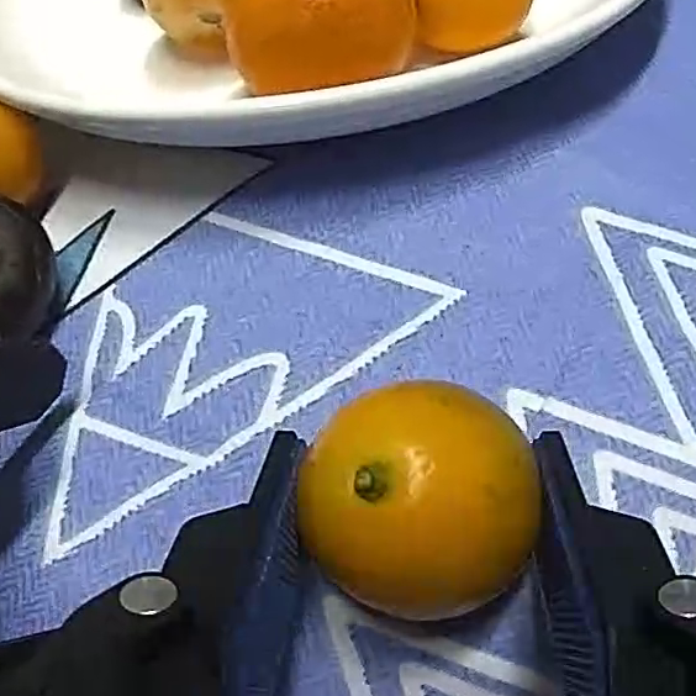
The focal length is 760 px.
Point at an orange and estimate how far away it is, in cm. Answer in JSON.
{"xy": [418, 481], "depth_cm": 9.4}
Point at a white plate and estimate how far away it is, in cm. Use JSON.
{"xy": [29, 14], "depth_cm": 22.9}
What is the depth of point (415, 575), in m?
0.093
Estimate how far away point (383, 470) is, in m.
0.095
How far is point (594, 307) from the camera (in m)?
0.158
